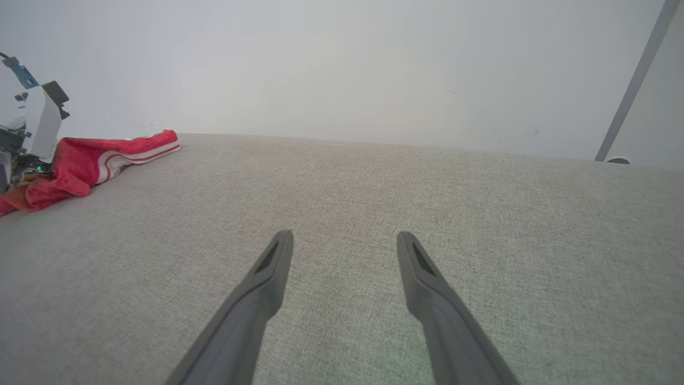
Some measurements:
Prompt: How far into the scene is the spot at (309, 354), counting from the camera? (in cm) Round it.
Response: about 13 cm

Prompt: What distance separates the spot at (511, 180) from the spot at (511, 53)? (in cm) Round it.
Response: about 30 cm

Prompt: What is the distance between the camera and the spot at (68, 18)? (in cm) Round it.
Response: about 69 cm

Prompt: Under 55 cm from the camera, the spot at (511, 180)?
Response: yes

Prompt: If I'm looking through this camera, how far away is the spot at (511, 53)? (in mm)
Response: about 404 mm

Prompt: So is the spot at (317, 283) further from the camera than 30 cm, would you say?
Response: no

